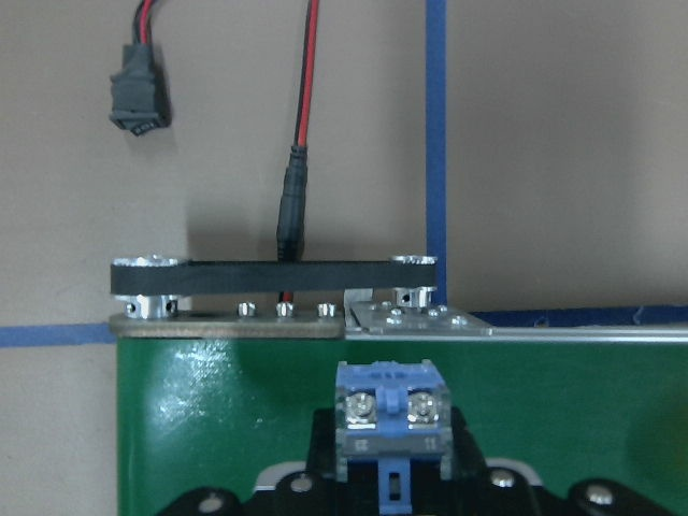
Operator: what is distance of pixel <110, 301> to the camera
(in meters) Roughly is fine. Number only.
Robot: 0.24
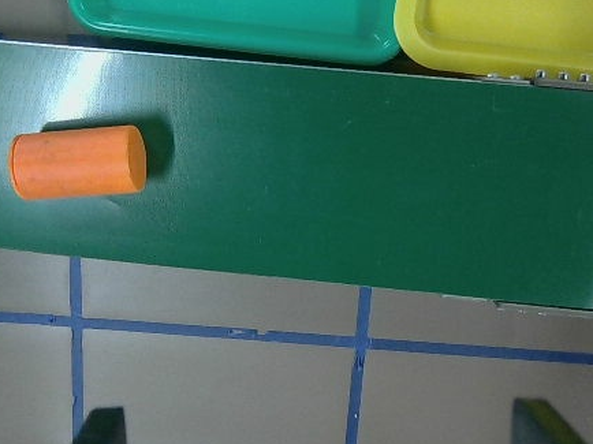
Operator: what is distance of pixel <499, 440> to the camera
(in meters) Roughly is fine. Number only.
Robot: 0.56
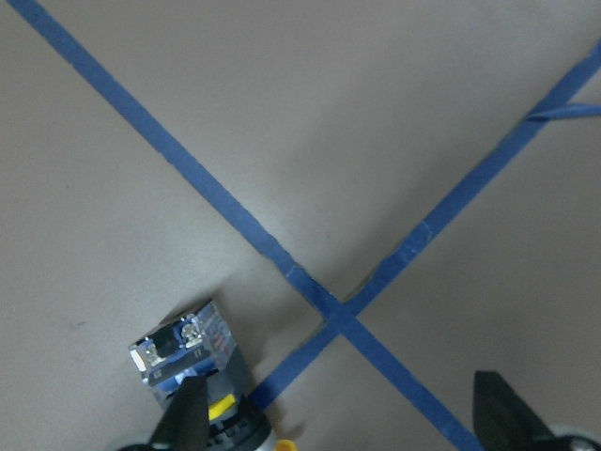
Operator: what is distance of pixel <520, 61> to the camera
(in meters) Roughly is fine. Number only.
Robot: 0.20
